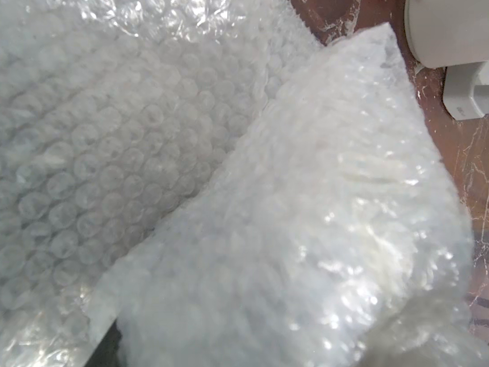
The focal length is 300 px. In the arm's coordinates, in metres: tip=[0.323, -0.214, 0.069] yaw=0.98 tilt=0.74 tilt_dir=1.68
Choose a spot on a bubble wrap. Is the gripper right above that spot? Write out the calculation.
Bubble wrap: at (37, 46)
Going straight down, the gripper lands at: (139, 267)
Gap right in the picture ≈ -0.040 m
Gap up in the picture ≈ 0.085 m
Picture right, in the arm's axes = (cos(yaw), sin(yaw)) = (cos(0.98), sin(0.98)) = (0.557, 0.830)
Picture up, in the arm's axes = (-sin(yaw), cos(yaw)) = (-0.830, 0.557)
Move = gap right × picture right + gap up × picture up = -0.040 × (0.557, 0.830) + 0.085 × (-0.830, 0.557) = (-0.093, 0.014) m
New position = tip + move = (0.323, -0.214) + (-0.093, 0.014) = (0.230, -0.200) m
Distance to move = √((-0.093)² + 0.014²) = 0.094 m
Lined up (within 0.02 m)? 0.094 ≥ 0.02, so no
